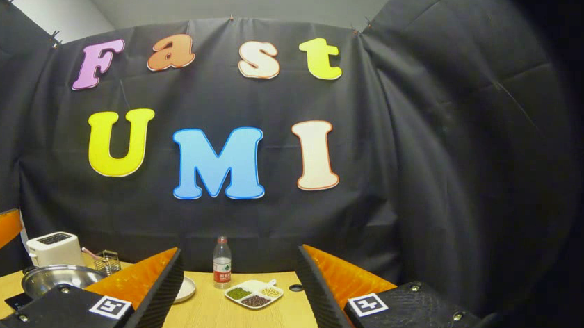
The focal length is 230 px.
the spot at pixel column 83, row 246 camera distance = 60.6 cm
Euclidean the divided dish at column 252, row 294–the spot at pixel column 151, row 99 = 96.0 cm
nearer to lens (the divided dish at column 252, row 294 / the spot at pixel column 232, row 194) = the divided dish at column 252, row 294
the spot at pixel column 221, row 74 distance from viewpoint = 87.0 cm
